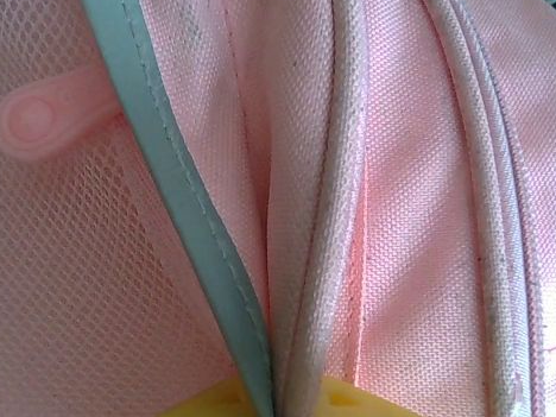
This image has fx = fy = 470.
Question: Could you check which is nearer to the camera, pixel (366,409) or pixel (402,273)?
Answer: pixel (366,409)

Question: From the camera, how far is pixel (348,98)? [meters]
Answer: 0.086

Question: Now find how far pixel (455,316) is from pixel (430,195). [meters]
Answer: 0.028

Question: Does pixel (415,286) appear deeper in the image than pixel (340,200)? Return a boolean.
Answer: True

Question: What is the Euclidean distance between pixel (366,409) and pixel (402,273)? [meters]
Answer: 0.038

